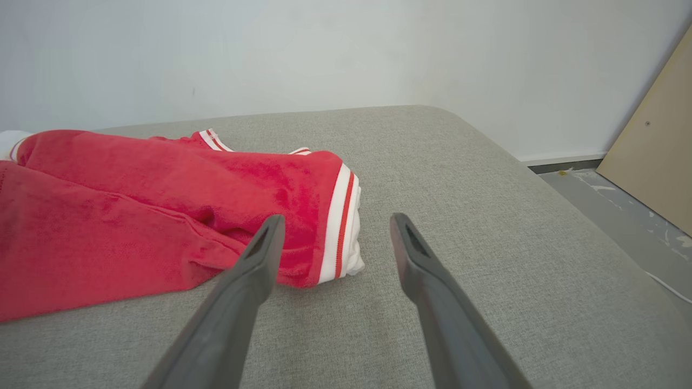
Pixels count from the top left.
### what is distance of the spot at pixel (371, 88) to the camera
Depth: 63.7 centimetres.

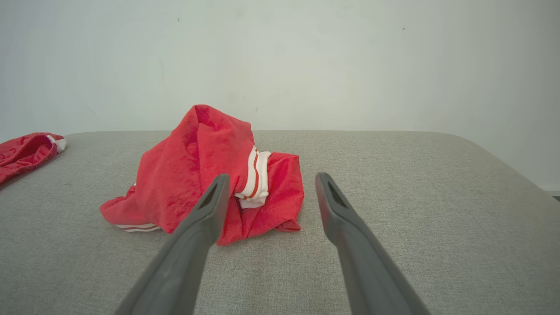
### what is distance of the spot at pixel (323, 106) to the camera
Depth: 63.6 centimetres.

